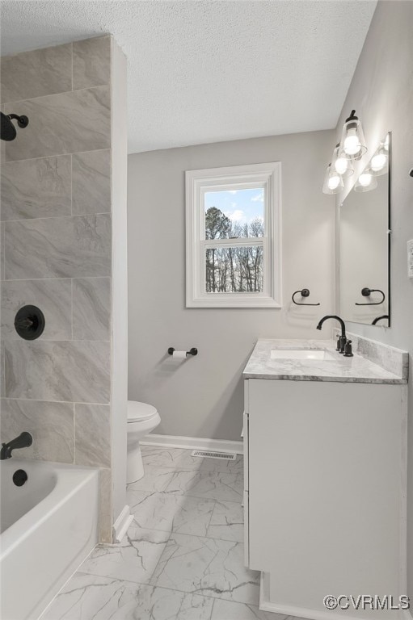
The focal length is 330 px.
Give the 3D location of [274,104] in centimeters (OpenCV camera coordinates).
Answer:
(45, -135, 215)

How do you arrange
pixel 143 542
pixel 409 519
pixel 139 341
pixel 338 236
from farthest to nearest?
pixel 139 341
pixel 338 236
pixel 143 542
pixel 409 519

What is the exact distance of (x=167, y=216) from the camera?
274cm

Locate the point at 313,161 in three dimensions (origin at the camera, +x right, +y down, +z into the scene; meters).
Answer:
(0.80, -1.12, 2.47)

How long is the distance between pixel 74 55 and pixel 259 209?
1559 millimetres

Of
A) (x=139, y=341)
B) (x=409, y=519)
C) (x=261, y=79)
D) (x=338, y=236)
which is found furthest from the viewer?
(x=139, y=341)

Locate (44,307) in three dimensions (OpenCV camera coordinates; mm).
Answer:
(-834, -10, 1685)

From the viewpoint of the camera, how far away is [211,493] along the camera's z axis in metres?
1.99

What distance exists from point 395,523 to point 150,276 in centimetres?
224

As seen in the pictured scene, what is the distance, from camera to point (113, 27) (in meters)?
1.58

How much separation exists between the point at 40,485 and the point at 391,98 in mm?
2316

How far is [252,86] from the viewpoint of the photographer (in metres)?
1.99

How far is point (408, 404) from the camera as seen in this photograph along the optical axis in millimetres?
1145

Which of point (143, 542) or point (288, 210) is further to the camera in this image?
point (288, 210)

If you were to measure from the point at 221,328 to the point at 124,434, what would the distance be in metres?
1.17

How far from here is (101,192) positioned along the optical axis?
5.25 feet

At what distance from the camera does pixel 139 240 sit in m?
2.81

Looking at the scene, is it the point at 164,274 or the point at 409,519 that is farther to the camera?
the point at 164,274

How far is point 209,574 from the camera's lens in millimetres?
1380

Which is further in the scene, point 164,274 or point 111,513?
point 164,274

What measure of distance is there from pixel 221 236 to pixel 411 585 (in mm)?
2319

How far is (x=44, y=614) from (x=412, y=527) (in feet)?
4.44

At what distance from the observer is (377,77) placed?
4.85 feet
